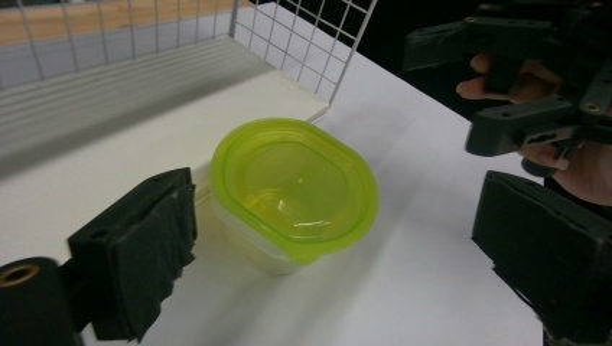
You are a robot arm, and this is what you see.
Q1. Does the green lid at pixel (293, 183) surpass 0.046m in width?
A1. yes

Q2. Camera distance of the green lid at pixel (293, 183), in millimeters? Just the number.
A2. 200

